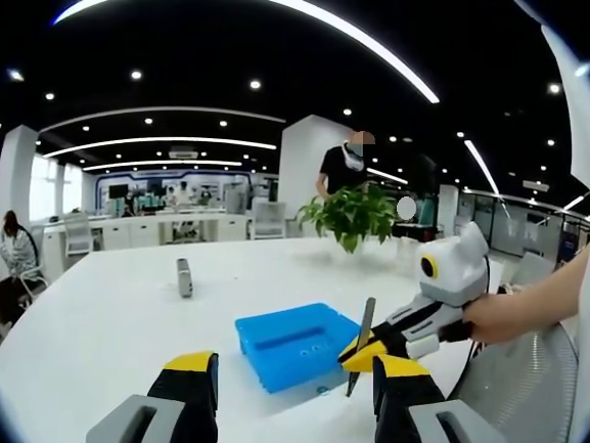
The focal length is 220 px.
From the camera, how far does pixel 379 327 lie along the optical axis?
201mm

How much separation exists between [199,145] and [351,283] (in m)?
5.378

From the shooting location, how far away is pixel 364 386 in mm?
214

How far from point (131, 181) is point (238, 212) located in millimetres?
3824

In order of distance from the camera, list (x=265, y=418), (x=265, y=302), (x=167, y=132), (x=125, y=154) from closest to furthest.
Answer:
(x=265, y=418)
(x=265, y=302)
(x=167, y=132)
(x=125, y=154)

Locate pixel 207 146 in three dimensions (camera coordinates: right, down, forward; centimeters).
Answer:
(-217.7, -192.6, 488.7)

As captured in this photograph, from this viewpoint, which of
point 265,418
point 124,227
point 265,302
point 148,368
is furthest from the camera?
point 124,227

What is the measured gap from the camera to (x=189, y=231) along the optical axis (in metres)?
4.313

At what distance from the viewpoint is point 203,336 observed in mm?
310

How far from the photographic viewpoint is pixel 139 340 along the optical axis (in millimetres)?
255

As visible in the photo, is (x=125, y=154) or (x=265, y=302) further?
(x=125, y=154)

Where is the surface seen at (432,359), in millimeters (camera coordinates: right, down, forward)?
(230, 220, 250)

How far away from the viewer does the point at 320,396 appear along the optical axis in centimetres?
19.9

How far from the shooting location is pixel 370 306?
183 millimetres

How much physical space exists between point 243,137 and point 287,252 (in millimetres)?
4599

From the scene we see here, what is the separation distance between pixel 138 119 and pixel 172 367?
4.691 metres

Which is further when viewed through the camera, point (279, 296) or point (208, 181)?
point (208, 181)

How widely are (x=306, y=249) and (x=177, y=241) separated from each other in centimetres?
393.6

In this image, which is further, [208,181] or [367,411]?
[208,181]

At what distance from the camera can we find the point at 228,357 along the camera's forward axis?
264mm

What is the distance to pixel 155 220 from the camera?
7.468 feet

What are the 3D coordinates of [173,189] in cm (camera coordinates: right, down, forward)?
(-306.1, -89.4, 483.1)

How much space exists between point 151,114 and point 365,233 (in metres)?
4.258
